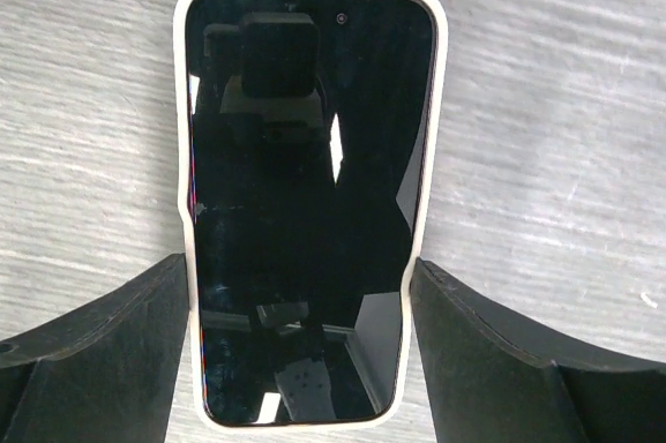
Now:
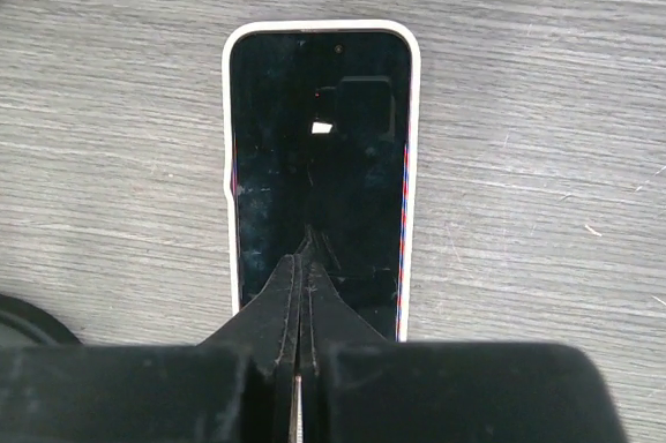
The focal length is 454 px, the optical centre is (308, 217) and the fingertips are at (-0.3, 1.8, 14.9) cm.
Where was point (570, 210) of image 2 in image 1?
[628, 277]
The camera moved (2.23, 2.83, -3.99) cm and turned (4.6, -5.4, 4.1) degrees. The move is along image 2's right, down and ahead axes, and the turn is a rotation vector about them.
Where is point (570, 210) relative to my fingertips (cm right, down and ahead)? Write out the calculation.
Match in image 1: (628, 277)
Lens distortion: small
Corrected for the turn = (628, 277) rotated by (-4.6, 5.4, -4.1) degrees = (707, 294)
Shift in x = 707 - 570 = 137 px
Pixels from centre = 707 - 308 = 399 px
Depth = (focal length · move right - pixels from centre · move ahead) / shift = (454 · 2.23 - 399 · (-3.99)) / 137 = (1012.42 - (-1592.01)) / 137 = 2604.43 / 137 = 19.0 cm
Right of the camera = (x - centre x) · depth / focal length = (570 - 308) · 19.0 / 454 = 11.0 cm
Down from the camera = (y - centre y) · depth / focal length = (210 - 217) · 19.0 / 454 = -0.3 cm
From the fingertips = (right, down, depth) - fingertips = (11.0, -0.3, 19.0) - (-0.3, 1.8, 14.9) = (11.3, -2.1, 4.1) cm
Between the fingers? no
